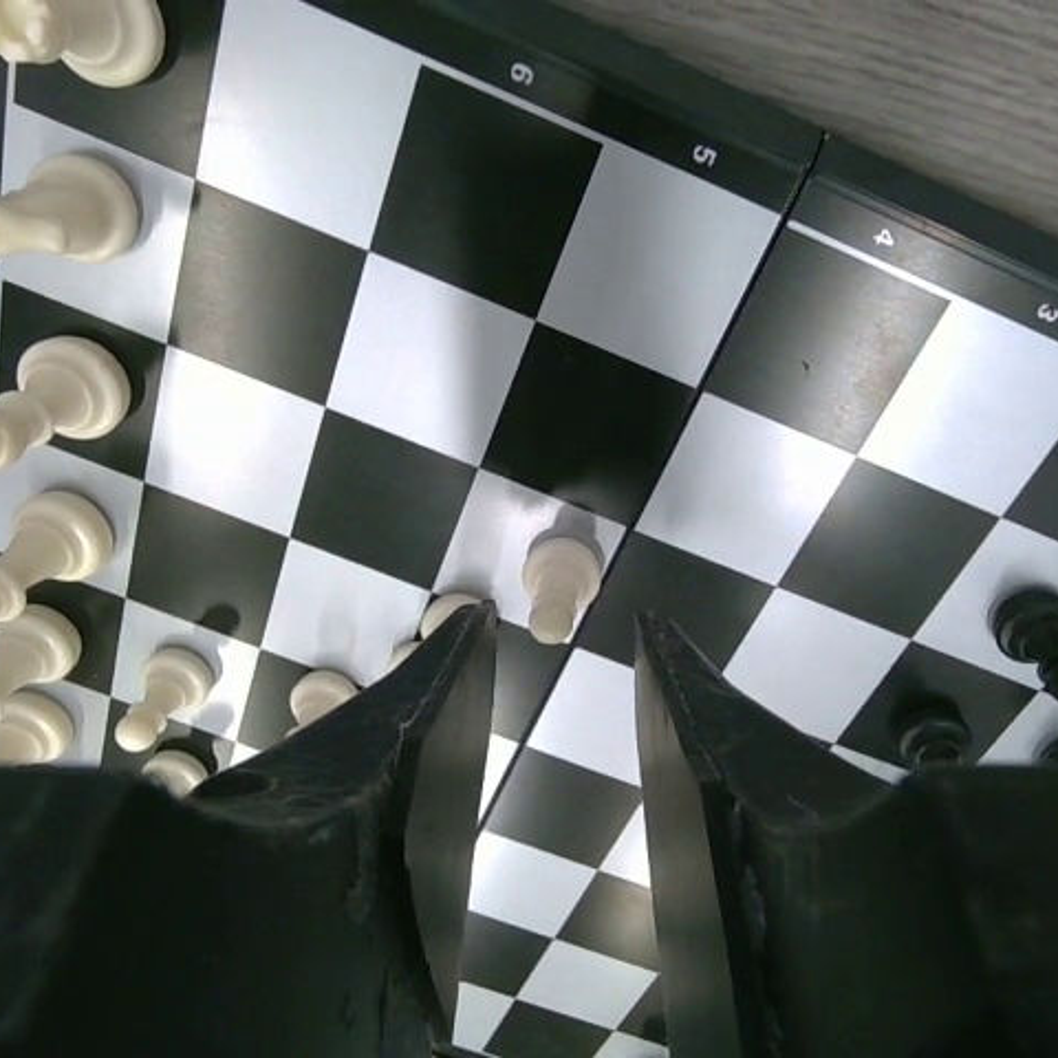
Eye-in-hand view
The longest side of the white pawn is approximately 2 centimeters.
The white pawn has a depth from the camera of 18 centimeters.
